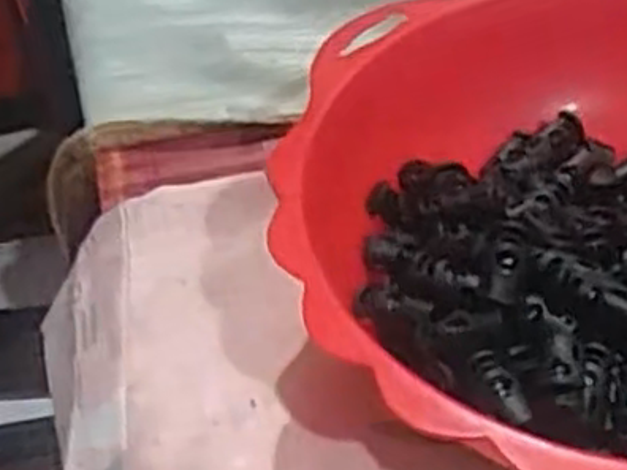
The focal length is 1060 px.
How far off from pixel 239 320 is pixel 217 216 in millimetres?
58

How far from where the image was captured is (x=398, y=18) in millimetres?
397

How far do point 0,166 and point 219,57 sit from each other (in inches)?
33.23

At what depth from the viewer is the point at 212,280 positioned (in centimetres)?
40.2

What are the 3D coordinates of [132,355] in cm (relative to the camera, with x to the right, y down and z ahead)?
(-6.2, 4.2, 38.1)

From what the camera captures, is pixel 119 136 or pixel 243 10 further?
pixel 243 10

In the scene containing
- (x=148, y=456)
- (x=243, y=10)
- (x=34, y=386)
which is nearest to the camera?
(x=148, y=456)

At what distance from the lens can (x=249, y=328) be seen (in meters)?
0.379

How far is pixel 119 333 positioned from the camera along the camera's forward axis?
39.0cm

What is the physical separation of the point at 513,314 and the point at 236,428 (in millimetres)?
103

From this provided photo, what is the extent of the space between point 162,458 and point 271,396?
0.133ft

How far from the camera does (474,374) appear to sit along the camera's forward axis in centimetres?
29.2

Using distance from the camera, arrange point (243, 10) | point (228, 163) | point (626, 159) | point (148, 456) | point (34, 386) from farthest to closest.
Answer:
point (34, 386), point (243, 10), point (228, 163), point (626, 159), point (148, 456)

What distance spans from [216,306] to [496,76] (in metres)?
0.135

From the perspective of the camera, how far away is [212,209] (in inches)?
16.90

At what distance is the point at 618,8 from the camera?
402 millimetres

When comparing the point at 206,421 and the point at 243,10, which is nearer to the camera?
the point at 206,421

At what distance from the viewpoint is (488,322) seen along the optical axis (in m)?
0.303

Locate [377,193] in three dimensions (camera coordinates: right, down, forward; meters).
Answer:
(0.023, -0.014, 0.373)

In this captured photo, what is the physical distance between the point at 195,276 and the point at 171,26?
179 millimetres

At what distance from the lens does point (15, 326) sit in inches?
32.44

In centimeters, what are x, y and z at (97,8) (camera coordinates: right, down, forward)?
(-10.5, -11.1, 55.8)
